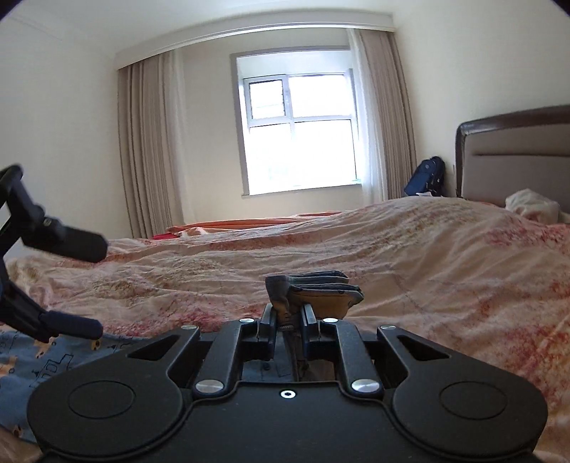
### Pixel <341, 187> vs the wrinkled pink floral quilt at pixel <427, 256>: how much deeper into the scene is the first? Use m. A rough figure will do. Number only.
2.4

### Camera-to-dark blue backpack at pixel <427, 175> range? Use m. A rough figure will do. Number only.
2.1

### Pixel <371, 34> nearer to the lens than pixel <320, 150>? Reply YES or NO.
YES

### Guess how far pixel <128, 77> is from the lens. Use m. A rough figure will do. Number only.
2.2

